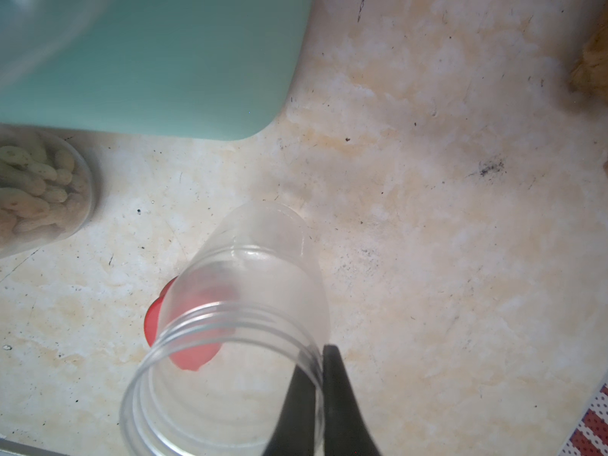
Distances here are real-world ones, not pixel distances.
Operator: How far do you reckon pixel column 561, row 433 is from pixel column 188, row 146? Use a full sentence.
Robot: Pixel column 188, row 146 lies at a distance from pixel column 561, row 433 of about 18.3 in.
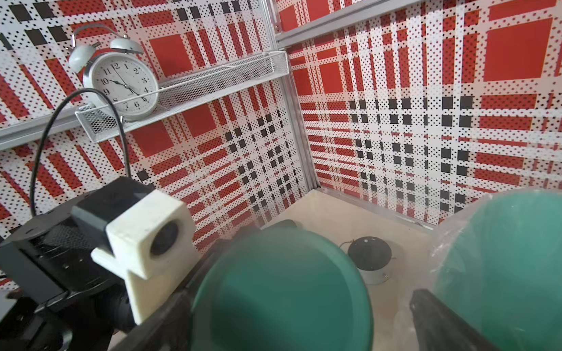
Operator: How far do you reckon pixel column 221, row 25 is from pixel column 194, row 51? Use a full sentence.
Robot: Pixel column 194, row 51 lies at a distance from pixel column 221, row 25 of about 3.9 in.
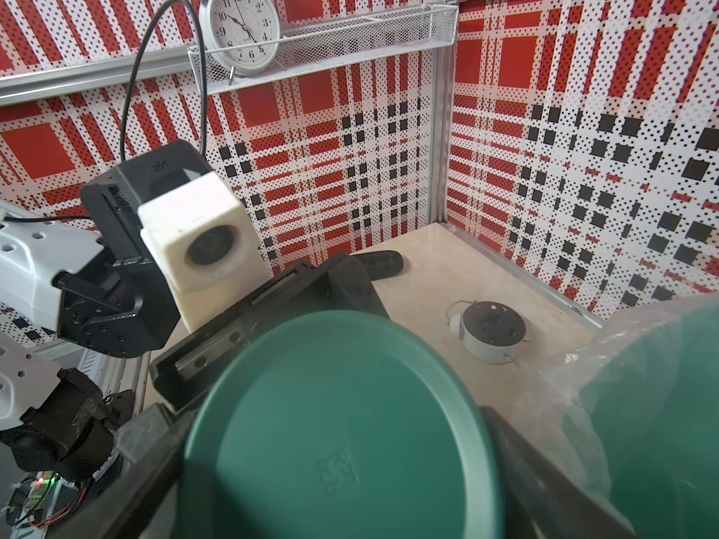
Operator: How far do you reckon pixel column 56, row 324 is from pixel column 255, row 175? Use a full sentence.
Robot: Pixel column 255, row 175 lies at a distance from pixel column 56, row 324 of about 18.3 in.
